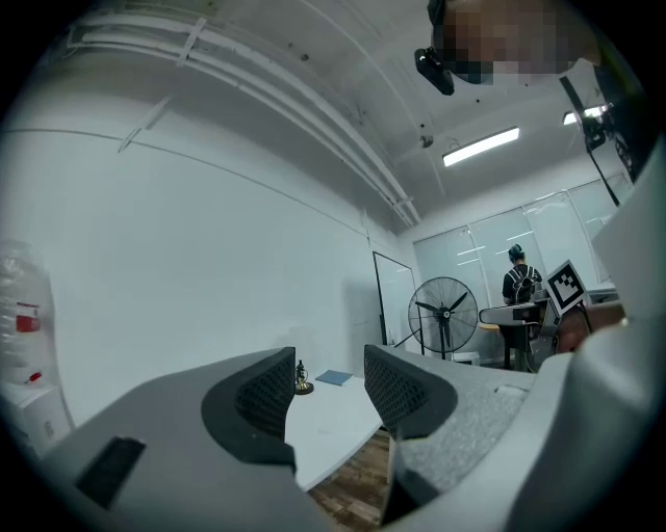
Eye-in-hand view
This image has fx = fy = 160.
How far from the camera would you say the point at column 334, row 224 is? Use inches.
69.1 inches
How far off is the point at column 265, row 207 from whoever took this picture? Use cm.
113.9 centimeters
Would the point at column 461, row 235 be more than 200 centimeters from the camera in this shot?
yes
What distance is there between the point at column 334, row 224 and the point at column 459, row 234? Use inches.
99.9 inches
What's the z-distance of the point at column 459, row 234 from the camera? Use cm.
252.4 centimeters
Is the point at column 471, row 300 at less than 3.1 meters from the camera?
yes
